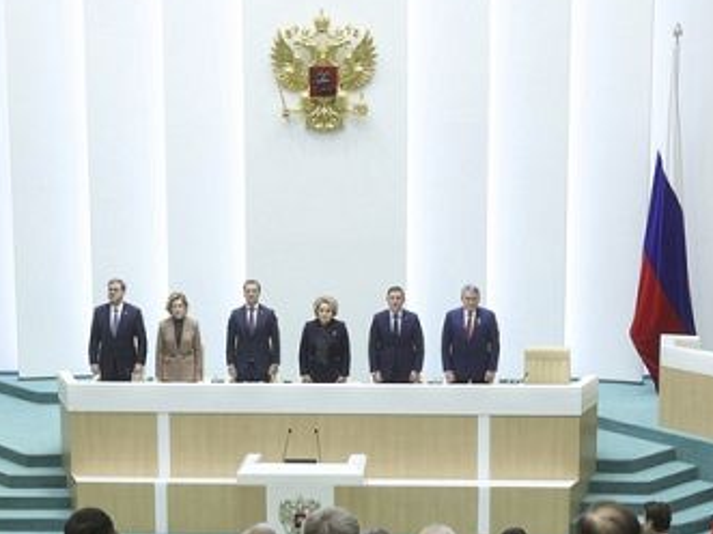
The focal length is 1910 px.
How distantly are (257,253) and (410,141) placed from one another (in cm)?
188

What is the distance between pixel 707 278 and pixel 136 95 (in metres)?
5.91

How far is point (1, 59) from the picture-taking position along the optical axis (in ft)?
62.7

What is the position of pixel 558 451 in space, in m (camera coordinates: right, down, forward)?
(1.59, 1.45, 14.96)

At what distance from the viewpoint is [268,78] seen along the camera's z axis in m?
18.6

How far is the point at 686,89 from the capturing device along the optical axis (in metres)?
18.7

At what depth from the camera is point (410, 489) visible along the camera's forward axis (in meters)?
14.9

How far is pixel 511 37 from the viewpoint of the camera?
1878 cm

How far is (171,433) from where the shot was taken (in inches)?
592

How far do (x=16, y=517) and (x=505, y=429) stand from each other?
13.1ft

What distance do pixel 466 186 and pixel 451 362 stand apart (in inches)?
144

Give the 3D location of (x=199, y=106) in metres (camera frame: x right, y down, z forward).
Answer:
(-1.55, -1.58, 18.84)

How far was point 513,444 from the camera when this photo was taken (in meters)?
15.0

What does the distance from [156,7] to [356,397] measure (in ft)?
18.5

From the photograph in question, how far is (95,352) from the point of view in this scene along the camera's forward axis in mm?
15622

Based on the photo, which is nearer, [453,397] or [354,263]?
[453,397]

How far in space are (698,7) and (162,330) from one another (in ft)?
21.4

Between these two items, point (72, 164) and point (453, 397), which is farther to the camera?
point (72, 164)

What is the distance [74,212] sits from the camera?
63.3ft

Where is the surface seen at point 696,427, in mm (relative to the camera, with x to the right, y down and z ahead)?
(2938, 1386, 16450)

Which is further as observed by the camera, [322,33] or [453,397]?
[322,33]
